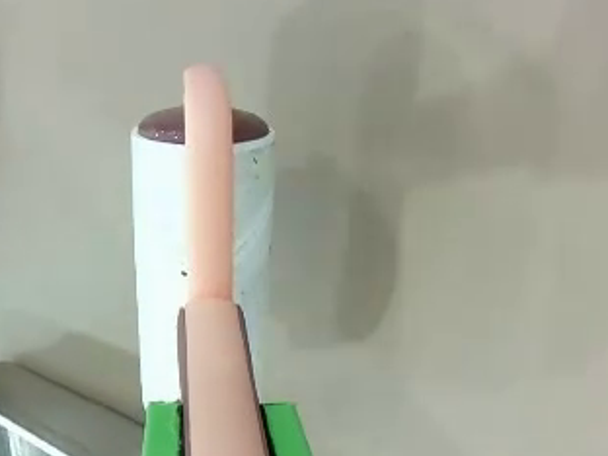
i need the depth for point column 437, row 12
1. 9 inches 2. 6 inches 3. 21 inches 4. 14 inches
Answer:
1
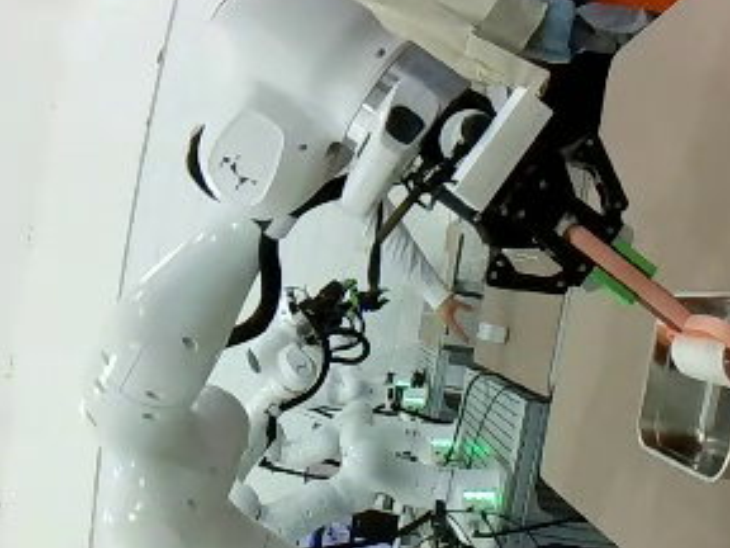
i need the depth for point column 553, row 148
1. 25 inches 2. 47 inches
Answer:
1
